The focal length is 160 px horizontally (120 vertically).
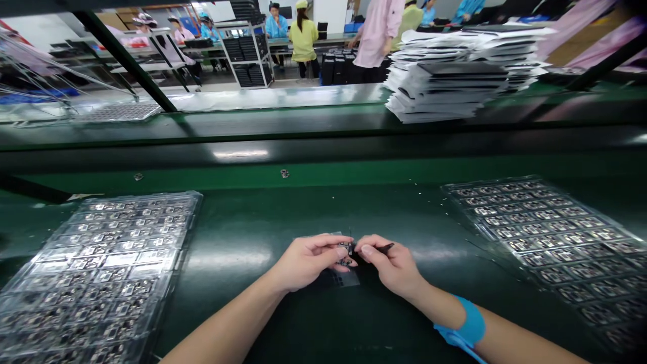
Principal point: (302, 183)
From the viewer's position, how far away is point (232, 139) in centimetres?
65.4

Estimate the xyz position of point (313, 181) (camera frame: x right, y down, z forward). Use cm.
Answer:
(3.1, -0.7, 46.6)

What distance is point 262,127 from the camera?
2.262ft

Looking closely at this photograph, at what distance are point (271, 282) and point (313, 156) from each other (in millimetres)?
463

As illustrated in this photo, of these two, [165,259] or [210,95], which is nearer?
[165,259]

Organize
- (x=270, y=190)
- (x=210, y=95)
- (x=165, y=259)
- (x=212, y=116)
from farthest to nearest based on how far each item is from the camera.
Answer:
1. (x=210, y=95)
2. (x=212, y=116)
3. (x=270, y=190)
4. (x=165, y=259)

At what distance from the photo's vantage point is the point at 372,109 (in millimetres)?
777

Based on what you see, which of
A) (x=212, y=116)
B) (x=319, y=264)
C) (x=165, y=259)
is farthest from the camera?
(x=212, y=116)

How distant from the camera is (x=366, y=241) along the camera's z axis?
24.7cm

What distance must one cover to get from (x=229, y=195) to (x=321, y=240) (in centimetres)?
30.5

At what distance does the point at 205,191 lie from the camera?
1.480ft

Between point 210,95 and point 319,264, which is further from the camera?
point 210,95

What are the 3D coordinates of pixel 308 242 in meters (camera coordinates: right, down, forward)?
(0.009, 0.120, 0.245)

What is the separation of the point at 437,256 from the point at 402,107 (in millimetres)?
688

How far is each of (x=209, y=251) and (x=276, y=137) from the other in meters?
0.55

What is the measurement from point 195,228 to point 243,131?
0.52 m

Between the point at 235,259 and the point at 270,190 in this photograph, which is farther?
the point at 270,190

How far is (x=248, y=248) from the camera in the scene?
336 millimetres

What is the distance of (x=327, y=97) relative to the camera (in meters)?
2.66

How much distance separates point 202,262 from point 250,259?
99 mm

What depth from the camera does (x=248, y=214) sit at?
1.293 ft

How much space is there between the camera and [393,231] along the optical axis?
354 millimetres

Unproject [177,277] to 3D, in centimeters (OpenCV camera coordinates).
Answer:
(-23.7, 23.6, 30.2)
